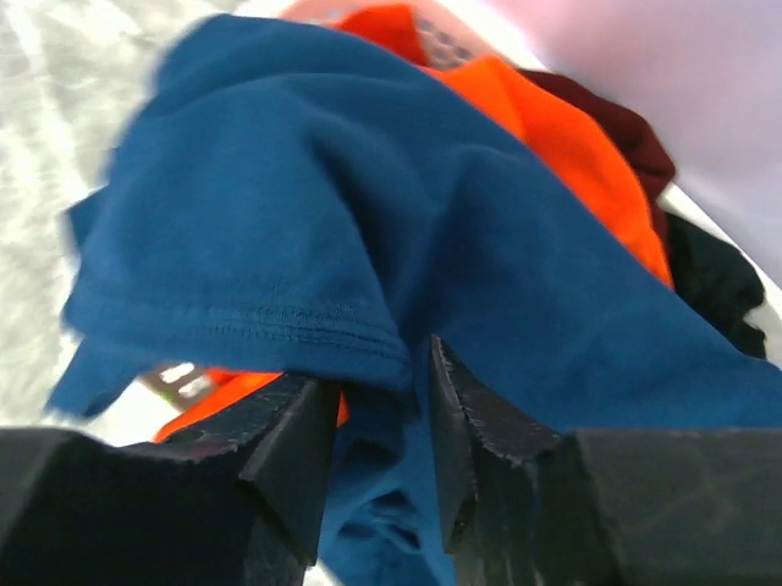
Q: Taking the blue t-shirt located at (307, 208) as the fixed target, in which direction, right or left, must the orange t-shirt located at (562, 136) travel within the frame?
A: Left
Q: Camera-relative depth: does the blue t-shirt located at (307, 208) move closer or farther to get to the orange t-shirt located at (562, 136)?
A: Farther
